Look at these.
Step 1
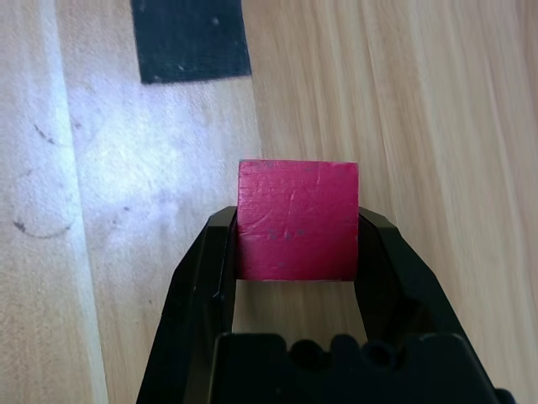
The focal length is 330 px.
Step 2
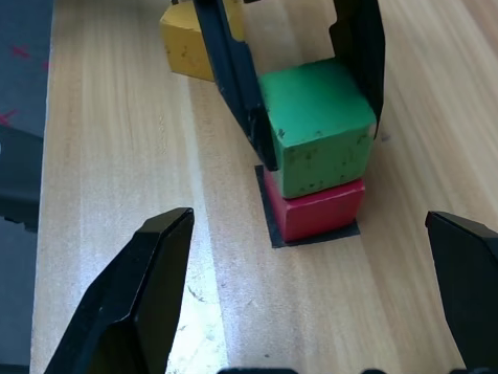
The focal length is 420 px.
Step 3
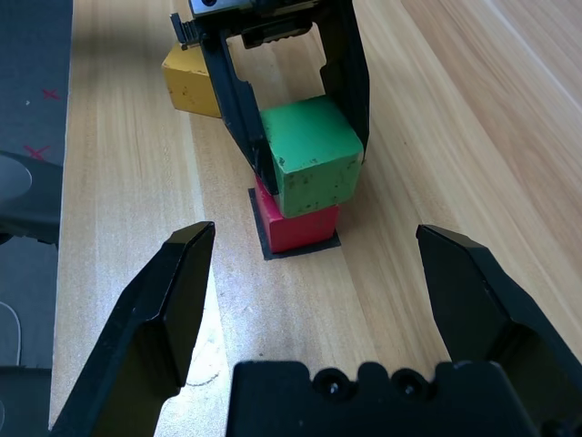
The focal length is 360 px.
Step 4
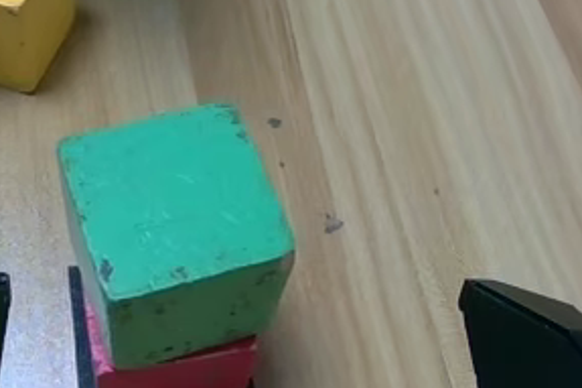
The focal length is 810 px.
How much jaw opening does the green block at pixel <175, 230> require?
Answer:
0.045 m.
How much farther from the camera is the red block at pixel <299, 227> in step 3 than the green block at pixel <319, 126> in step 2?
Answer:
0.041 m.
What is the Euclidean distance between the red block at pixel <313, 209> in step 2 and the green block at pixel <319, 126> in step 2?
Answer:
0.049 m.
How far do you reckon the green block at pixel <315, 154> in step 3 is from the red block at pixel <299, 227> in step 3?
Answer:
0.054 m.
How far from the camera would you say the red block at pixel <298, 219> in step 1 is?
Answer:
0.114 m.
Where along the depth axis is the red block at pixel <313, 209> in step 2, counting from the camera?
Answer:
0.203 m.
